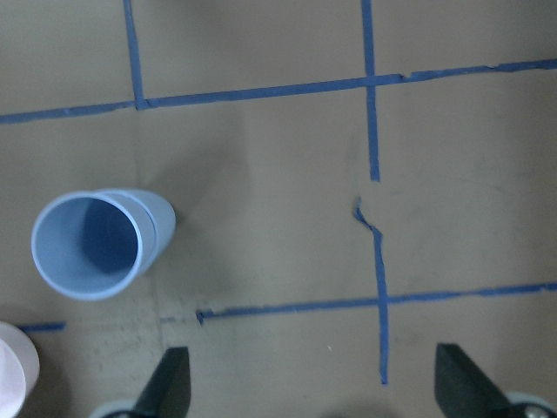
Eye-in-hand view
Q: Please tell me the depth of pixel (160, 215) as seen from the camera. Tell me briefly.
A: Approximately 0.361 metres.
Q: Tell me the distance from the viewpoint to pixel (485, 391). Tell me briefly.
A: About 0.113 metres from the camera.
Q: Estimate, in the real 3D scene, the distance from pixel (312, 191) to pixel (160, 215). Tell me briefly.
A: Roughly 0.159 metres.
